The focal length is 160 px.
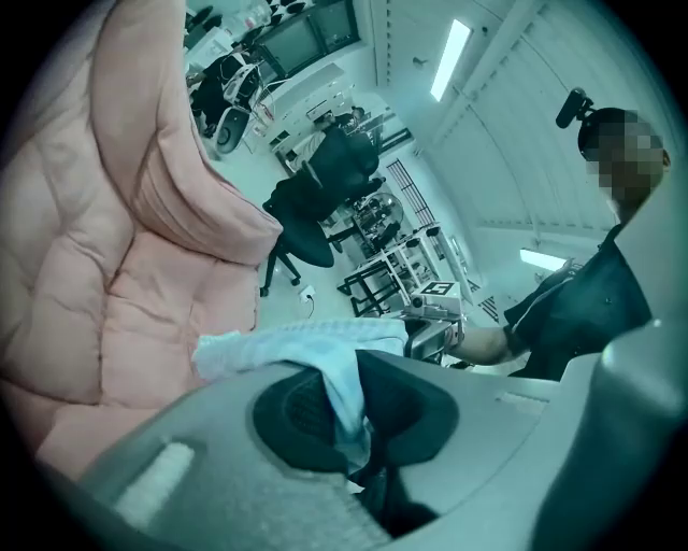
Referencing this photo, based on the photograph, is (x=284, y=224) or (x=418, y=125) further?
(x=418, y=125)

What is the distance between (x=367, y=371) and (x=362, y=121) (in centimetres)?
545.9

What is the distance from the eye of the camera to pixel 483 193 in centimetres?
219.1

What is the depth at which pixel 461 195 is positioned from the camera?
2776 mm

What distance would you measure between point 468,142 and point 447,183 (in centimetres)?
119.8

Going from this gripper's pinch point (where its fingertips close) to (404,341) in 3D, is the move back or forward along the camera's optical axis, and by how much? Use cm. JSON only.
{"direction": "forward", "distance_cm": 5.1}

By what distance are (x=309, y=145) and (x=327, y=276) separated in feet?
8.393

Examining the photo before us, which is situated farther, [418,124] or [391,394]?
[418,124]

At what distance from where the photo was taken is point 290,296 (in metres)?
1.270

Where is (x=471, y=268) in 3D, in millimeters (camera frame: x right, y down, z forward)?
(2934, -14, 3291)

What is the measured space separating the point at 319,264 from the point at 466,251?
3762 mm

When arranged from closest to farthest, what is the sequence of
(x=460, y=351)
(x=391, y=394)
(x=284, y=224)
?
(x=391, y=394), (x=460, y=351), (x=284, y=224)

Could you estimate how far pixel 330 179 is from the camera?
41.64 inches

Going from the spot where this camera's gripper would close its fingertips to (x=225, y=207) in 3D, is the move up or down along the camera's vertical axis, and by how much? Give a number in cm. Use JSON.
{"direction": "up", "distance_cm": 19.7}

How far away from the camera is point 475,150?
178.3 centimetres

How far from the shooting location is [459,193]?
2804mm

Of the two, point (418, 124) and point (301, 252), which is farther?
point (418, 124)

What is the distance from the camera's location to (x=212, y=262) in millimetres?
360

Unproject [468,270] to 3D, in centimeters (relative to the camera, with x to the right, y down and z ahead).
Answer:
(285.0, 3.6, 331.0)

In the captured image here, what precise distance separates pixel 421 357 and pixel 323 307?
1.508 meters

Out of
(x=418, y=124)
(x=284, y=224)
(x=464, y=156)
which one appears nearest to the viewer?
(x=284, y=224)

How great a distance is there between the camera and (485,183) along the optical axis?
2.022m

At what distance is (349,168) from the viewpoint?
1.058 meters

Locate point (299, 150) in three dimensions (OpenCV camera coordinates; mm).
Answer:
(-938, -2340, 2703)

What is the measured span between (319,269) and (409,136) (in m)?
5.392

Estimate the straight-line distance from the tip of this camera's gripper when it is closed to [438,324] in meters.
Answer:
0.158

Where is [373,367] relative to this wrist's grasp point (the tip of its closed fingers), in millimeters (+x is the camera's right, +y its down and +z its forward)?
(7, 4, -25)
